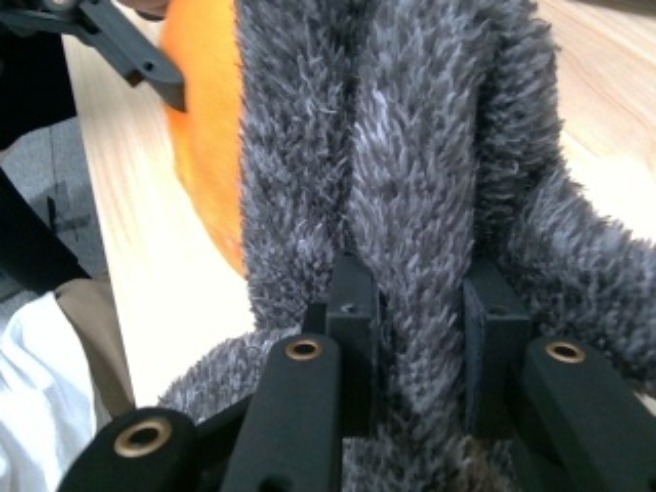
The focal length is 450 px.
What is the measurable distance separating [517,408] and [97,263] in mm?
1304

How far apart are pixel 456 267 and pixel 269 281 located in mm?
39

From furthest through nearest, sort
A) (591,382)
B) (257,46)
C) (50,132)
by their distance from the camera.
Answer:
(50,132), (257,46), (591,382)

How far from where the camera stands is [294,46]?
0.077 metres

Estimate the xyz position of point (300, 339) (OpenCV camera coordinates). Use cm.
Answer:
(-0.4, 1.5, 7.0)

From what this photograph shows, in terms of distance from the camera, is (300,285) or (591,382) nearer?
(591,382)

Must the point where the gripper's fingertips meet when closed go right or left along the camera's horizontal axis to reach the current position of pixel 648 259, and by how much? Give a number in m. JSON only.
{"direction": "right", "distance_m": 0.040}

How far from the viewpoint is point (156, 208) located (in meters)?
0.258

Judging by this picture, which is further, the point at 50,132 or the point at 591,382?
the point at 50,132

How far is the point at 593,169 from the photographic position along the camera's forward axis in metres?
0.187

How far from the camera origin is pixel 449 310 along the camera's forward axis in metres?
0.078

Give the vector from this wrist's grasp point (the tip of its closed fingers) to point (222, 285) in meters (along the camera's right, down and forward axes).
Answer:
(-0.068, 0.012, 0.105)

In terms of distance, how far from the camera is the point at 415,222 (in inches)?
3.03

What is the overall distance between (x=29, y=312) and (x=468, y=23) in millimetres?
378

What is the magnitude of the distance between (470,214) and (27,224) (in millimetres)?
500

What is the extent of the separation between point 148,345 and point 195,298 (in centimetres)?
2.9

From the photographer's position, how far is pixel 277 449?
51 mm

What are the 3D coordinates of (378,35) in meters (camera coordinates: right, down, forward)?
(0.009, -0.036, 0.075)

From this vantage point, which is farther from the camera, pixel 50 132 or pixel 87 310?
pixel 50 132

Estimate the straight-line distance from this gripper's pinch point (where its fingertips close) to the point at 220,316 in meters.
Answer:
0.120

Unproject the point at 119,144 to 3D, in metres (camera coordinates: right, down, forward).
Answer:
(-0.134, -0.066, 0.300)

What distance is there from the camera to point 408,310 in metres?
0.078

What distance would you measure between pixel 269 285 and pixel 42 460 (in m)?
0.252

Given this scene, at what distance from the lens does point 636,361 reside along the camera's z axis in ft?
0.252

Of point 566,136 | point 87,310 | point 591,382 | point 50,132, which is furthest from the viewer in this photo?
point 50,132

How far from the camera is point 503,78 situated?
0.078m

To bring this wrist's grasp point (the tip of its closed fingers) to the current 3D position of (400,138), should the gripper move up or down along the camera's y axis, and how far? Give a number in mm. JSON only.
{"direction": "up", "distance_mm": 25}
